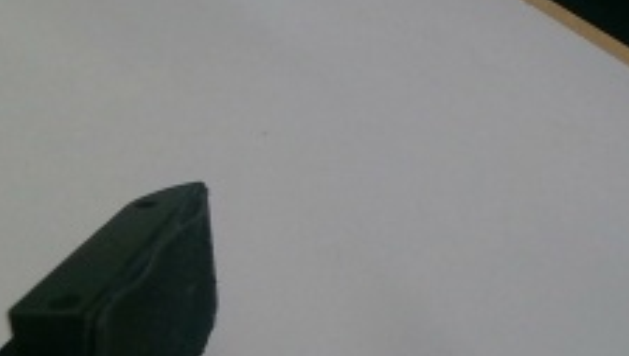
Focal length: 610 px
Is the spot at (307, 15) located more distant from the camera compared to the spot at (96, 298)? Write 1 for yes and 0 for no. 1
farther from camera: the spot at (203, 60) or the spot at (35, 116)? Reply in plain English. Of the spot at (203, 60) and the spot at (35, 116), the one sitting further away is the spot at (203, 60).
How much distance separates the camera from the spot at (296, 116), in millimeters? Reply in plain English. The spot at (296, 116) sits 272mm from the camera.
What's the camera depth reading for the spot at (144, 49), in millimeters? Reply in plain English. Judging by eye, the spot at (144, 49) is 284mm from the camera.
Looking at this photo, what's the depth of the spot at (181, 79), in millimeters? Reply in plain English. The depth of the spot at (181, 79) is 274mm.
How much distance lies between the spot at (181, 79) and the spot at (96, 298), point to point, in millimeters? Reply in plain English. The direct distance between the spot at (181, 79) and the spot at (96, 298) works out to 218mm.
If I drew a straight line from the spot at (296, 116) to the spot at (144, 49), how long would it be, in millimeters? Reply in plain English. The spot at (296, 116) and the spot at (144, 49) sit about 75mm from each other.
